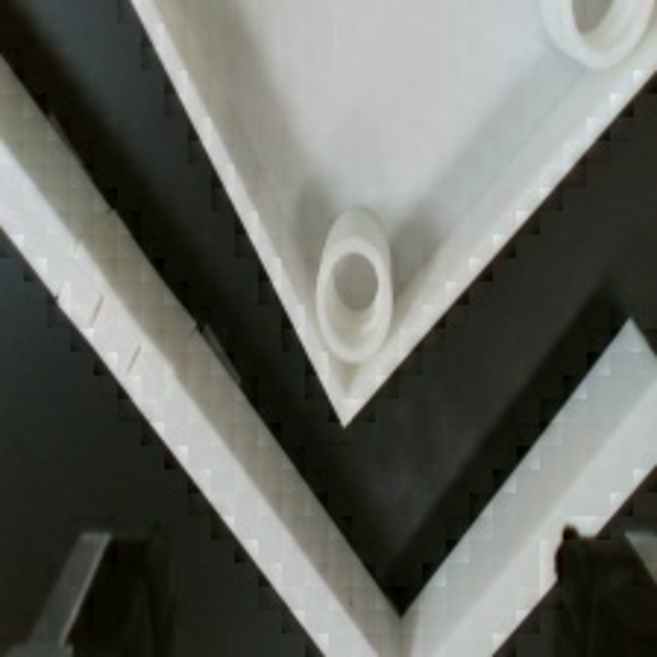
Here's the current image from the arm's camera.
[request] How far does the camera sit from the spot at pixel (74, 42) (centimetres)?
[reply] 20.8
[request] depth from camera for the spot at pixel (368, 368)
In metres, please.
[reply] 0.205
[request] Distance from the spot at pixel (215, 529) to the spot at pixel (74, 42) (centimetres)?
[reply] 15.6
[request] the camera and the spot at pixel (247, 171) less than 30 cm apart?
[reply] Yep
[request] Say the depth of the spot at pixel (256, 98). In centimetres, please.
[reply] 20.7
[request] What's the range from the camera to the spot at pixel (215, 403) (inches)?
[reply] 8.8
